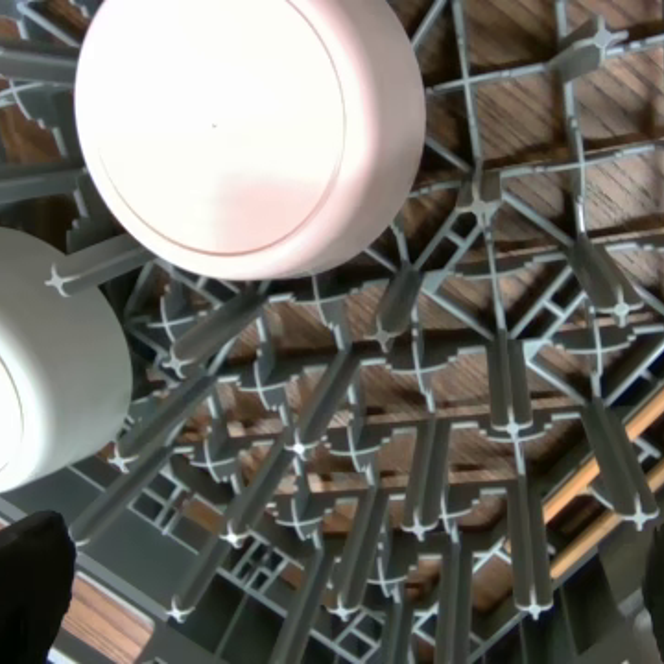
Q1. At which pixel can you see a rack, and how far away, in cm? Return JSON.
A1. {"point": [508, 371], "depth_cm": 24.2}

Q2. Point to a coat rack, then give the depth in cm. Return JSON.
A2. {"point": null, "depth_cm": null}

